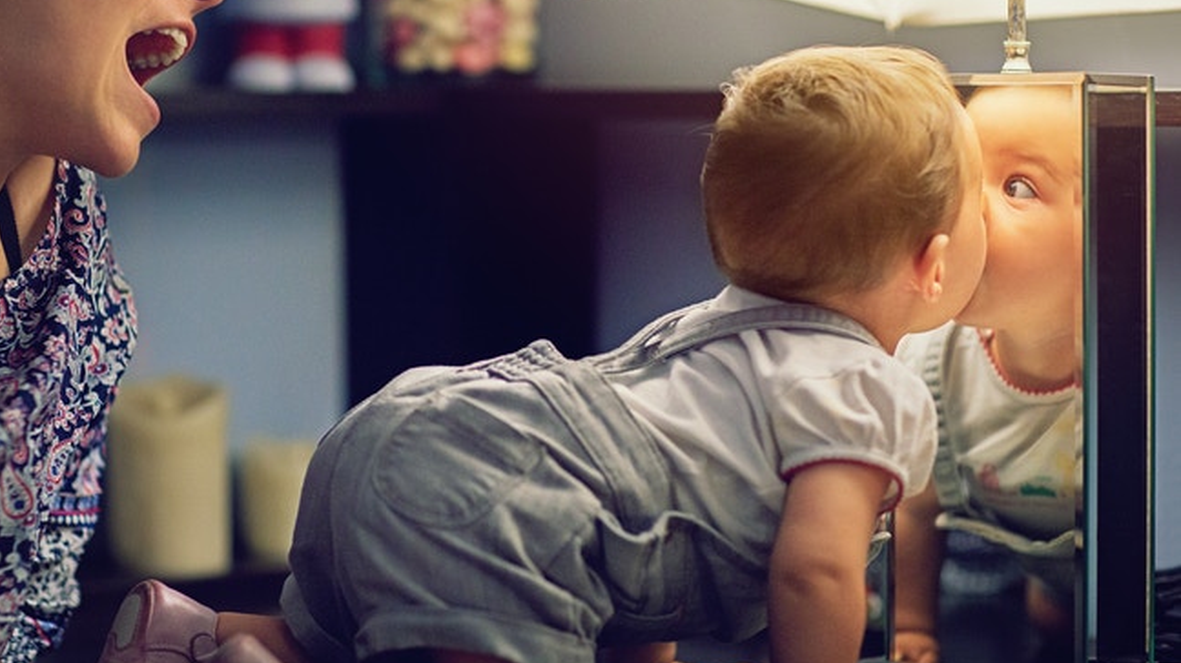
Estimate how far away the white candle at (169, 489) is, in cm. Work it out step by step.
Edge pixels: (169, 375), (169, 579)
Physical size ≈ 25.2 cm
Apparent size = 579 - 375 = 204 px
Focal length ≈ 1790 px
Distance = focal length · physical size / apparent size = 1790 · 25.2 / 204 = 221.1 cm
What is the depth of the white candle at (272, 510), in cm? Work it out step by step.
Edge pixels: (292, 439), (261, 567)
Physical size ≈ 17.1 cm
Apparent size = √((292 - 261)² + (567 - 439)²) = 132 px
Distance = focal length · physical size / apparent size = 1790 · 17.1 / 132 = 231.9 cm
